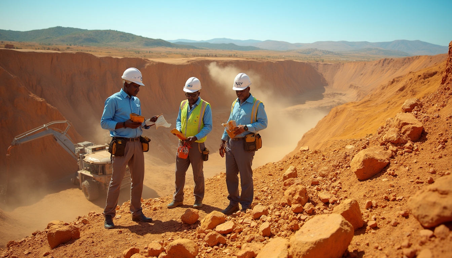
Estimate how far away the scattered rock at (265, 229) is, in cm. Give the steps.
Opposite edges: (265, 221), (265, 236)
Actual size ≈ 16.4 cm
Size in pixels = 236 − 221 = 15 px
Focal length ≈ 270 px
Distance = focal length × actual size / size in pixels = 270 × 16.4 / 15 = 295.2 cm
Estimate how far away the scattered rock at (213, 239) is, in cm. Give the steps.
Opposite edges: (203, 239), (225, 239)
Actual size ≈ 25.3 cm
Size in pixels = 225 − 203 = 22 px
Distance = focal length × actual size / size in pixels = 270 × 25.3 / 22 = 310.5 cm
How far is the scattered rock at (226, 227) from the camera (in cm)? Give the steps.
Opposite edges: (216, 231), (235, 223)
Actual size ≈ 25.5 cm
Size in pixels = √((235 − 216)² + (231 − 223)²) = 21 px
Distance = focal length × actual size / size in pixels = 270 × 25.5 / 21 = 327.9 cm
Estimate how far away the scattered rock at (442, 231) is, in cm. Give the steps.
Opposite edges: (433, 231), (449, 231)
Actual size ≈ 10.7 cm
Size in pixels = 449 − 433 = 16 px
Distance = focal length × actual size / size in pixels = 270 × 10.7 / 16 = 180.6 cm
